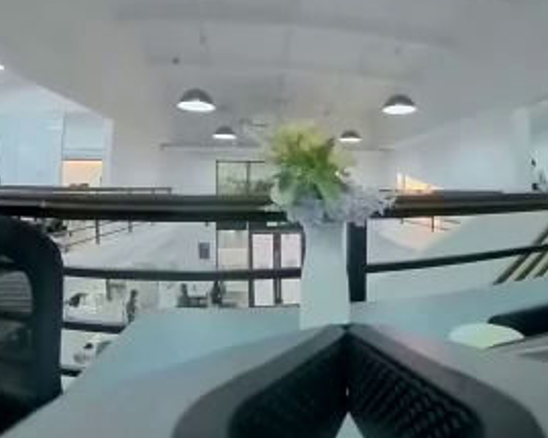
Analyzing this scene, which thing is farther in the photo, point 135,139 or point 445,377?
point 135,139

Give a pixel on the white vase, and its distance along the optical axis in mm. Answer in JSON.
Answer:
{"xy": [324, 276], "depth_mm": 530}

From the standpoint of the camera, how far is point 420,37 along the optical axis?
12.364ft

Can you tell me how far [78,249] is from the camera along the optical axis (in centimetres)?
406.7

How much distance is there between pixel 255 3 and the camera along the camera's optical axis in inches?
141.38

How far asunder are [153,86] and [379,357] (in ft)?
20.177

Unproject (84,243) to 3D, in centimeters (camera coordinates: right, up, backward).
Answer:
(-272.9, -39.2, -429.2)

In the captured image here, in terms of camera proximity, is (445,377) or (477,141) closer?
(445,377)

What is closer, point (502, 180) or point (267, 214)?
point (267, 214)

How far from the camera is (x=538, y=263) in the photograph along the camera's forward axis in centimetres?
250.7

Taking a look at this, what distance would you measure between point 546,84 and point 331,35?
121.82 inches

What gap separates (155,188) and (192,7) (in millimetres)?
3602

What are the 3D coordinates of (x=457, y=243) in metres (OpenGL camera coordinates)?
(1.585, -0.250, -2.399)

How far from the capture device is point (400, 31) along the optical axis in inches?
149.27

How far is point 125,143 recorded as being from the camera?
5022 millimetres

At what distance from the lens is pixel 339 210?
0.456 metres

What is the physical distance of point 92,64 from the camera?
3.681 meters

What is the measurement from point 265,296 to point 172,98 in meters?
4.221
